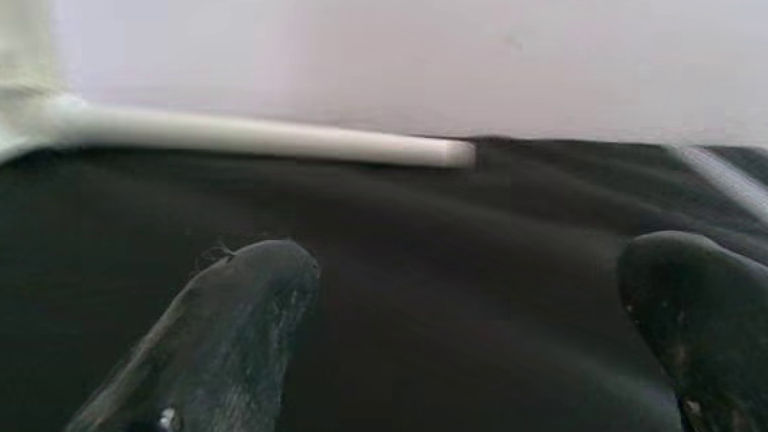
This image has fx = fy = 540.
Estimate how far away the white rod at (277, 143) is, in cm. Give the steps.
True size ≈ 39.3 cm
Opposite edges: (47, 117), (468, 166)
Size in the image = sqrt((468 - 47)^2 + (166 - 117)^2) = 424 px
Distance = focal length * true size / size in the image = 540 * 39.3 / 424 = 50.1 cm
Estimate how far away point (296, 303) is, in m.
0.089
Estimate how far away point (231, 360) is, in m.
0.066
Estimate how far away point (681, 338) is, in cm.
8.0
